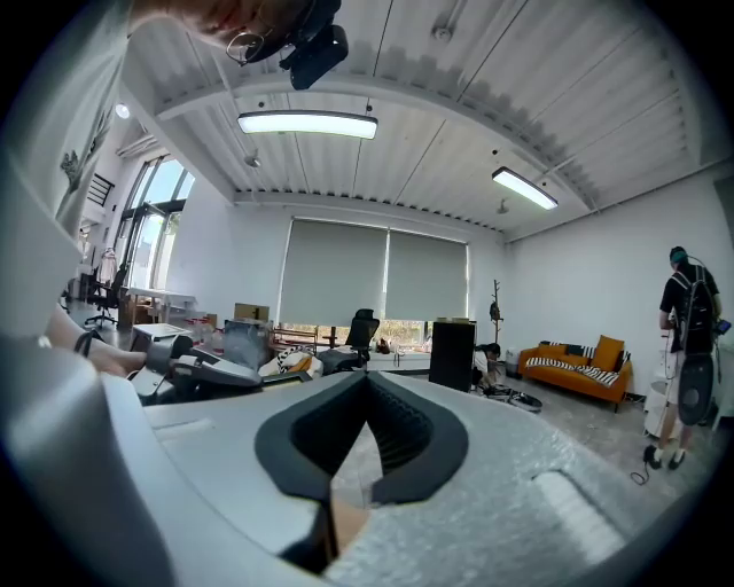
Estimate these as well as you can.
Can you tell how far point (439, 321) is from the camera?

approximately 1513 millimetres

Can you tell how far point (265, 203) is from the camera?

approximately 2398 millimetres

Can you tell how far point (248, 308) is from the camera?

approximately 2231 millimetres

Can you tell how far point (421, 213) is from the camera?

approximately 2770 millimetres

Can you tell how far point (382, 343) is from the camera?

approximately 2662 millimetres

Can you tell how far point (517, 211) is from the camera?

approximately 2190 millimetres

